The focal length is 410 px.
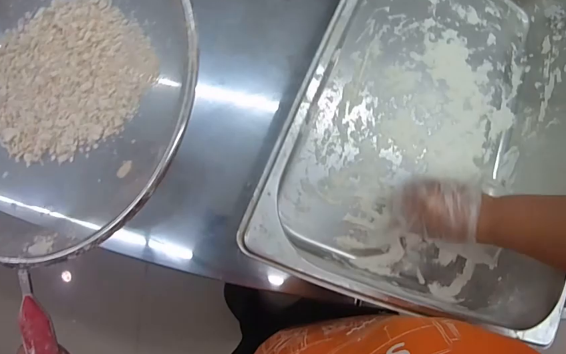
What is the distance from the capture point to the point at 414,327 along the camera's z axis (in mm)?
261

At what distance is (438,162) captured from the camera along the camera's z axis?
0.482m

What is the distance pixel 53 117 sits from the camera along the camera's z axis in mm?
244

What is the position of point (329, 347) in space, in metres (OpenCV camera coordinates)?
(0.035, 0.142, 0.318)

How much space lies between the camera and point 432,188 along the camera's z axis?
0.396 meters

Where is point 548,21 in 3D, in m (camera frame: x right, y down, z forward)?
(0.397, -0.232, 0.492)

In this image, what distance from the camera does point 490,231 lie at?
35.7 centimetres

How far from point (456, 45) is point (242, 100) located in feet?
1.013

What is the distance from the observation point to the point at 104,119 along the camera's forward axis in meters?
0.251

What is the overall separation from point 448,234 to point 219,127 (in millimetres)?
273

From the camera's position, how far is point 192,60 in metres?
0.214

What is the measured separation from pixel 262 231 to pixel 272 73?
0.236 metres

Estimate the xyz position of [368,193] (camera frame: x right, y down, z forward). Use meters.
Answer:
(0.098, 0.019, 0.466)

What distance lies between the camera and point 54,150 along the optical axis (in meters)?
0.246

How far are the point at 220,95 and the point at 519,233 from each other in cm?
34.7

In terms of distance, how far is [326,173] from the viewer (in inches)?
18.11
